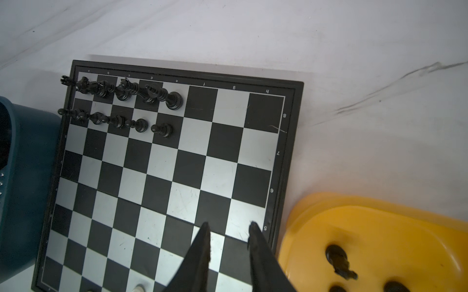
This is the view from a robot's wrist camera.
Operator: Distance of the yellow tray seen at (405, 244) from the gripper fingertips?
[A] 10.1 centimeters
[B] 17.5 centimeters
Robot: [B] 17.5 centimeters
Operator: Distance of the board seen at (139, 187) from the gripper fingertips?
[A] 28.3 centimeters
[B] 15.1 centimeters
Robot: [B] 15.1 centimeters
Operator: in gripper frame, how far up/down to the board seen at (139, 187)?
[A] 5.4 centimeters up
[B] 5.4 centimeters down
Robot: [B] 5.4 centimeters down
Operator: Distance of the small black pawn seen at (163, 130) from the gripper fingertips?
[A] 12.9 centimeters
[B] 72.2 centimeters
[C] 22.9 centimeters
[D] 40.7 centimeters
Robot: [A] 12.9 centimeters
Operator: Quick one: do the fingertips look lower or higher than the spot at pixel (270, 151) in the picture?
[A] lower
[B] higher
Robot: [A] lower
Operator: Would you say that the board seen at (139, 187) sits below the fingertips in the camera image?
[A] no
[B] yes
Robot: [A] no
